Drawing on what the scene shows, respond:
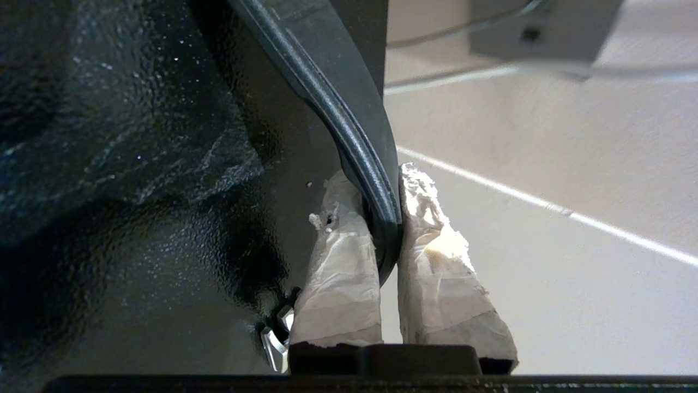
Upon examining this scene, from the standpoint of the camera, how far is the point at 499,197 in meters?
0.443

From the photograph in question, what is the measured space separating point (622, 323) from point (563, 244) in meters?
0.100

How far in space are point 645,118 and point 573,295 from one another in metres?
0.225

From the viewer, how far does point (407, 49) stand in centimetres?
31.3

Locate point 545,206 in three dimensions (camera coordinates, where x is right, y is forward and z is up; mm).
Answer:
(239, 432, -8)

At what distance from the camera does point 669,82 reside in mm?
236

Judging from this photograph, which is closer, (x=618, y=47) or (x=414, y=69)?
(x=618, y=47)

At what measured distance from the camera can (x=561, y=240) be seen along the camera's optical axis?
0.423 metres

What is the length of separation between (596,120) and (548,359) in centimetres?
27.5

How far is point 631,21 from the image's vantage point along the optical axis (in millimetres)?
216

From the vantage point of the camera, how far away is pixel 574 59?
0.252 metres

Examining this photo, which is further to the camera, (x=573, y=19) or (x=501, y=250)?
(x=501, y=250)

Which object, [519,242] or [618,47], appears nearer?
[618,47]

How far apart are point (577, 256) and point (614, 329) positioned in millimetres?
85

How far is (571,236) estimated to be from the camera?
16.54 inches

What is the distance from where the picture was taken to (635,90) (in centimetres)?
25.3

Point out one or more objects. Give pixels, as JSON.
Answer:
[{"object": "case", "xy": [137, 163]}]

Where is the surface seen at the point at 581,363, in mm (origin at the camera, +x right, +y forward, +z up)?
(261, 396, -187)
